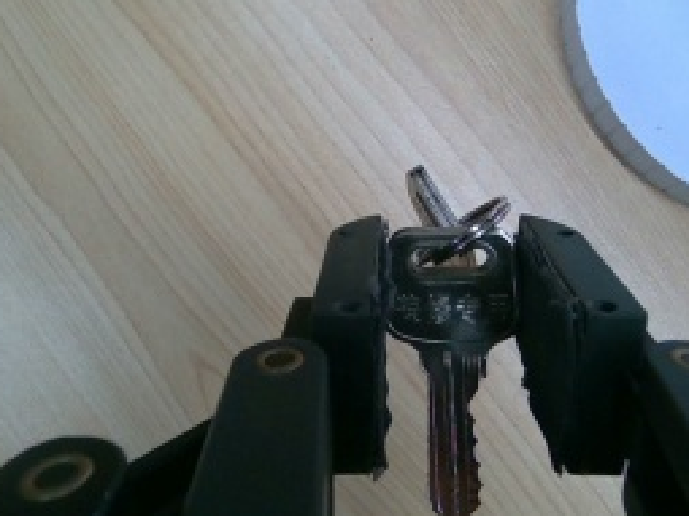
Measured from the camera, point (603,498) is 8.1 in away.
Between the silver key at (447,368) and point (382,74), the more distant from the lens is point (382,74).
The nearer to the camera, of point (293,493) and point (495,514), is point (293,493).
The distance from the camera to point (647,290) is 8.3 in.
